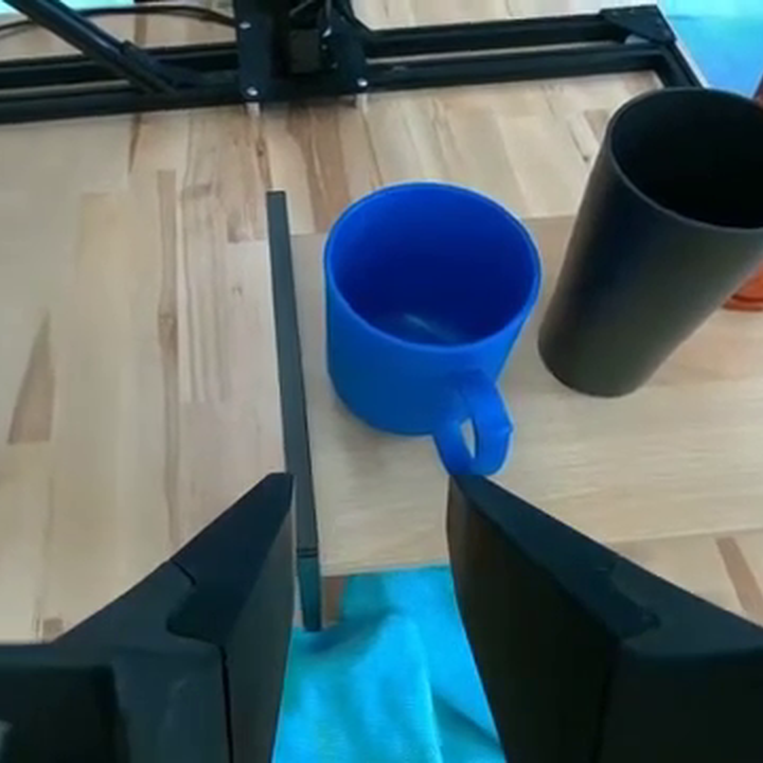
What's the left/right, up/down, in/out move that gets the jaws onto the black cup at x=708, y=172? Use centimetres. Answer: right: 15.2, up: 3.8, forward: 19.9
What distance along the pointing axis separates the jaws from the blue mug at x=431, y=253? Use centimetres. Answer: 22.5
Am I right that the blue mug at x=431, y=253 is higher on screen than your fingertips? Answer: yes
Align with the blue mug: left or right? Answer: right
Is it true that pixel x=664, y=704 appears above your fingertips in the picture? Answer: no
